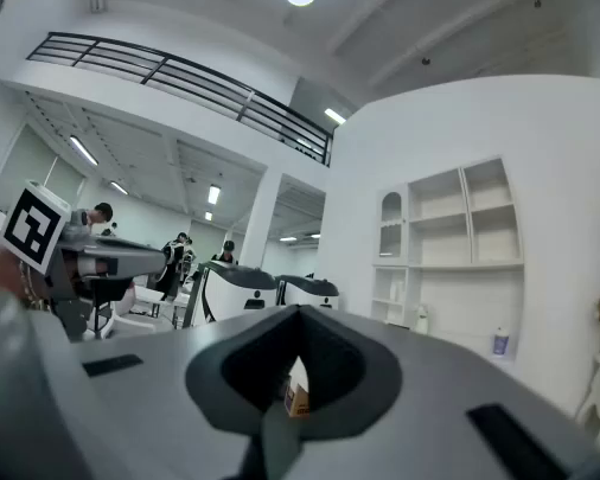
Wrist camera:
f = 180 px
Is it point [366, 254] or point [261, 219] that's closer to the camera?
A. point [261, 219]
B. point [366, 254]
Answer:
B.
camera to point [345, 276] distance pls
A. 342 centimeters
B. 193 centimeters
Answer:
B.
Tell me the distance between point [352, 120] and point [366, 254].
A. 72 centimeters
B. 129 centimeters
C. 230 centimeters
Answer:
C.
distance camera point [189, 153]
A. 123 centimeters
B. 360 centimeters
C. 252 centimeters
D. 176 centimeters
Answer:
C.
Give me the depth of point [352, 120].
A. 594 centimeters
B. 252 centimeters
C. 387 centimeters
Answer:
B.
Say how far point [202, 196] is from point [189, 153].
A. 95 centimeters
B. 191 centimeters
Answer:
B.
